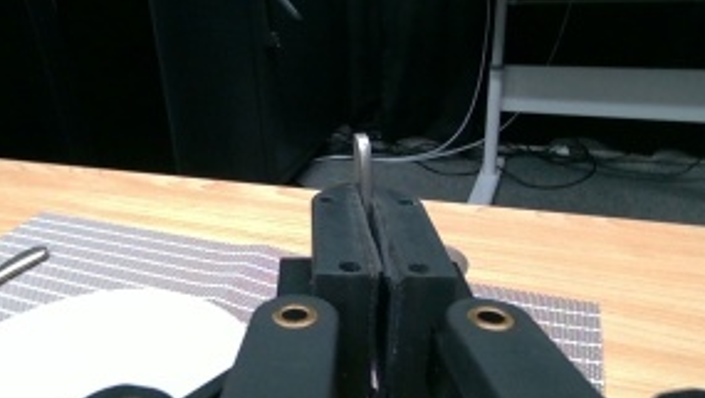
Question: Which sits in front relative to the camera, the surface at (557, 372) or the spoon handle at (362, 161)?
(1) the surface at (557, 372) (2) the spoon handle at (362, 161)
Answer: (1)

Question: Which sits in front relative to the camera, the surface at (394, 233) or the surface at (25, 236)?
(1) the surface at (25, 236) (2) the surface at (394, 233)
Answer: (2)

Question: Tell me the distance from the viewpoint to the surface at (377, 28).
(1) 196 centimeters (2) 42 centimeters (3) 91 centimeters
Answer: (1)

